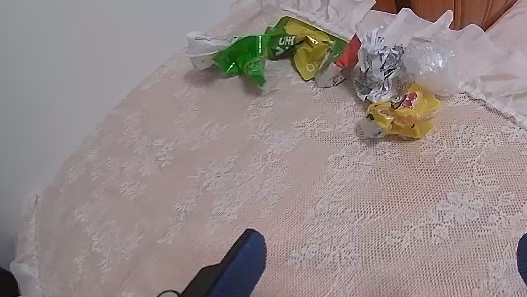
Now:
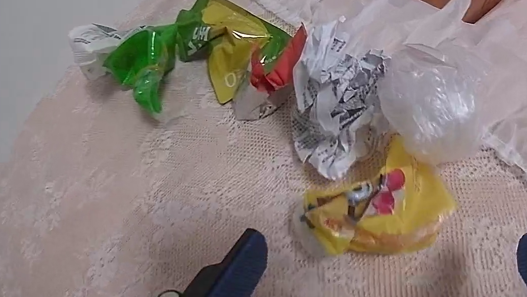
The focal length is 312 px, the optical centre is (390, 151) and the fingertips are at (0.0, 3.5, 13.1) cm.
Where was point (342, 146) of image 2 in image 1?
[385, 88]
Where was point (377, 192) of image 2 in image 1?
[404, 100]
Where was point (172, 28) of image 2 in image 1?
[267, 36]
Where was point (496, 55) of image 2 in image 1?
[469, 45]
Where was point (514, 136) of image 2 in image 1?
[479, 85]
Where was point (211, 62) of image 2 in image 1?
[296, 58]
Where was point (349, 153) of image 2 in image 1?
[389, 91]
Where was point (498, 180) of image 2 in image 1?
[471, 107]
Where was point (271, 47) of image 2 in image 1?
[335, 48]
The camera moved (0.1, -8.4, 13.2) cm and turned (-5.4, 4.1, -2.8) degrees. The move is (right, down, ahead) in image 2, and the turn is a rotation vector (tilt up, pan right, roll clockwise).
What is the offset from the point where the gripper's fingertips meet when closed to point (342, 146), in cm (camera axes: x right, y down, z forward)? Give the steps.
In image 1: (385, 88)
Lens distortion: small
With the camera's turn undone = (385, 88) rotated by (5.4, -4.1, 2.8) degrees = (366, 56)
Shift in y = 56 - 146 = -90 px
Pixels from centre = 56 - 151 = -95 px
Depth = (focal length * move down - pixels from centre * move ahead) / shift = (312 * (-8.4) - (-95) * 13.2) / (-90) = (-2620.8 - (-1254)) / (-90) = -1366.8 / (-90) = 15.2 cm
Right of the camera = (x - centre x) * depth / focal length = (342 - 390) * 15.2 / 312 = -2.3 cm
Down from the camera = (y - centre y) * depth / focal length = (146 - 151) * 15.2 / 312 = -0.2 cm
Offset = (right, down, depth) - fingertips = (-2.3, -0.2, 15.2) - (0.0, 3.5, 13.1) = (-2.3, -3.7, 2.1) cm
Is that point where the fingertips would close? no
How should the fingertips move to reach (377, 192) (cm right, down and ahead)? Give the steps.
In image 1: (404, 100)
Lens distortion: small
With the camera's turn undone = (404, 100) rotated by (5.4, -4.1, 2.8) degrees = (385, 70)
Shift in y = 70 - 192 = -122 px
Pixels from centre = 70 - 151 = -81 px
Depth = (focal length * move down - pixels from centre * move ahead) / shift = (312 * (-8.4) - (-81) * 13.2) / (-122) = (-2620.8 - (-1069.2)) / (-122) = -1551.6 / (-122) = 12.7 cm
Right of the camera = (x - centre x) * depth / focal length = (377 - 390) * 12.7 / 312 = -0.5 cm
Down from the camera = (y - centre y) * depth / focal length = (192 - 151) * 12.7 / 312 = 1.7 cm
Offset = (right, down, depth) - fingertips = (-0.5, 1.7, 12.7) - (0.0, 3.5, 13.1) = (-0.5, -1.8, -0.4) cm
Is that point where the fingertips would close? maybe
